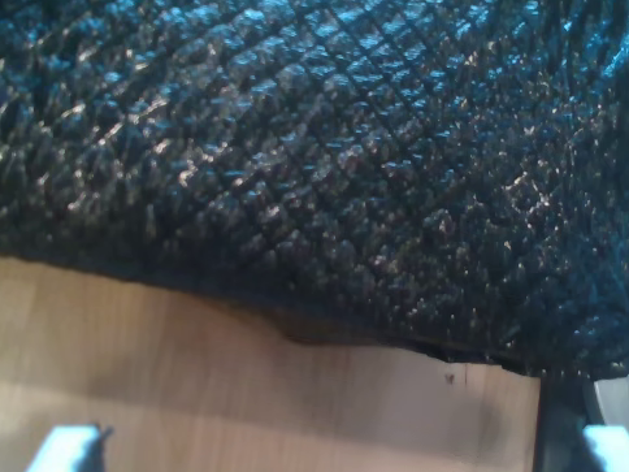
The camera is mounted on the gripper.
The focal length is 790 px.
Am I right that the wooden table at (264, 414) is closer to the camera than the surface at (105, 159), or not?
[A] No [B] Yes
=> [A] No
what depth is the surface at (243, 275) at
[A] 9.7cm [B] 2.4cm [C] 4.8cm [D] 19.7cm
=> [D] 19.7cm
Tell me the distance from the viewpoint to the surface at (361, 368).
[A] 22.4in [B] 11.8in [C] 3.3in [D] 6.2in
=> [B] 11.8in
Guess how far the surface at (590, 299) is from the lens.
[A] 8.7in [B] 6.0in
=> [A] 8.7in
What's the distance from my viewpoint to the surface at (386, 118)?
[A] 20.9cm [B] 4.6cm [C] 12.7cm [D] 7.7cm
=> [A] 20.9cm
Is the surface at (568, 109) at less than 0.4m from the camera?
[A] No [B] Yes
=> [B] Yes
